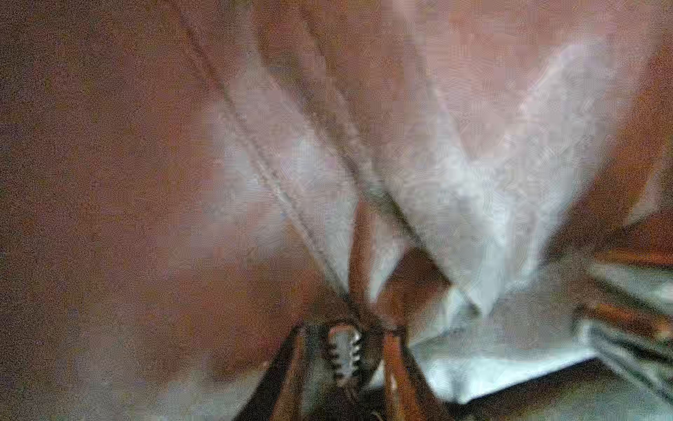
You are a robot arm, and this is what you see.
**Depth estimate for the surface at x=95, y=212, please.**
8.2 cm

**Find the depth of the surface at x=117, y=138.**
7.9 cm

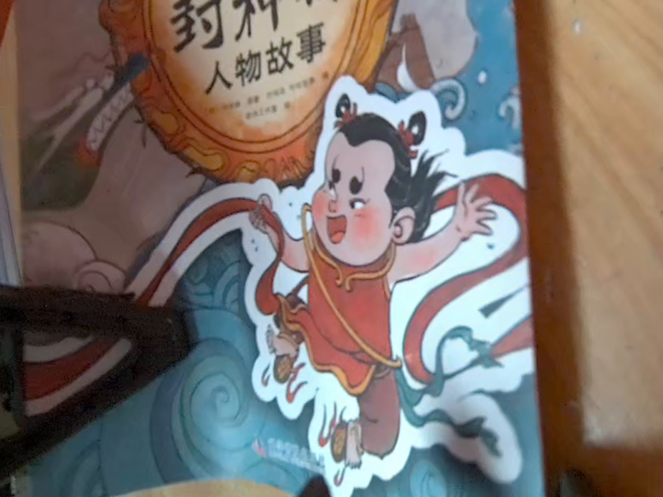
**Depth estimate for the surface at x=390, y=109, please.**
11.5 cm

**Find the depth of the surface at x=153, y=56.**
18.5 cm

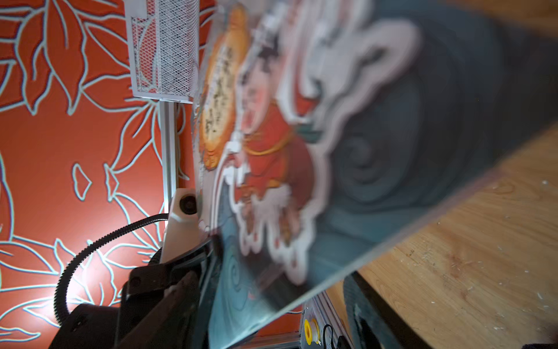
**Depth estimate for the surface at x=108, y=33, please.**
40.4 cm

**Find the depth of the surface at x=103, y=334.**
17.7 cm

